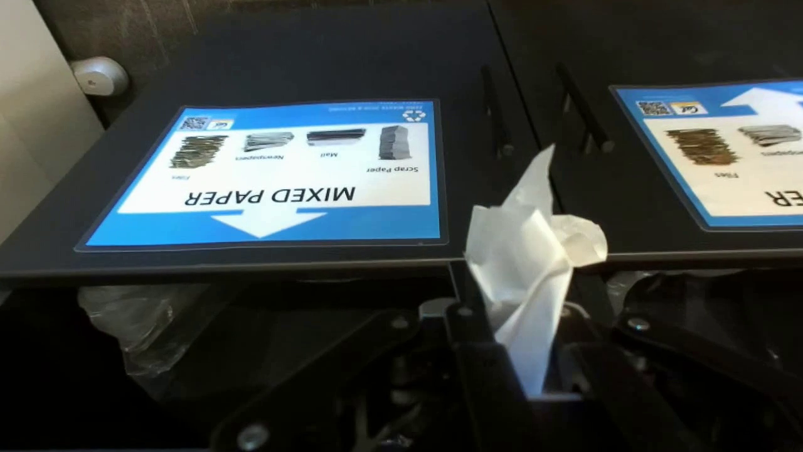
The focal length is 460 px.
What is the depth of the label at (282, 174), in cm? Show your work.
True span ≈ 27.6 cm
Endpoints: (131, 179), (438, 170)
Apparent span = √((438 − 131)² + (179 − 170)²) = 307 px
Depth = focal length × true span / apparent span = 460 × 27.6 / 307 = 41.4 cm
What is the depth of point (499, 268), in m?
0.145
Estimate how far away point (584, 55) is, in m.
0.564
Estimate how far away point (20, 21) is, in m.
0.813
